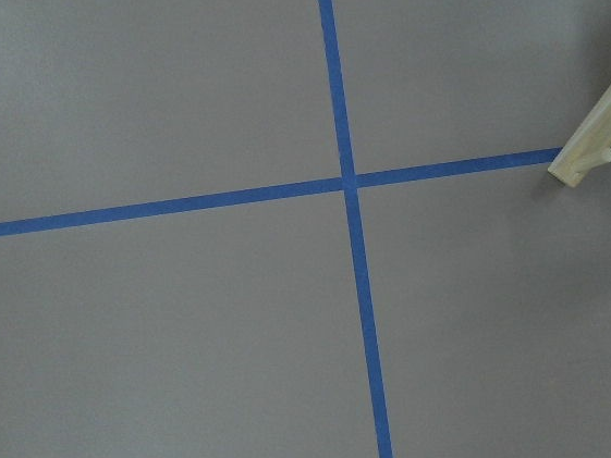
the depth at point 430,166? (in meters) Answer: 0.376 m
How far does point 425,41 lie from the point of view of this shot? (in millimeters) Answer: 381 mm
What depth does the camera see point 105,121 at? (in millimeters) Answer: 399 mm
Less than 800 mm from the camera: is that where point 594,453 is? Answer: Yes
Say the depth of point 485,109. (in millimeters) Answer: 375 mm
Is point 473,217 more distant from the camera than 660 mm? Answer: No
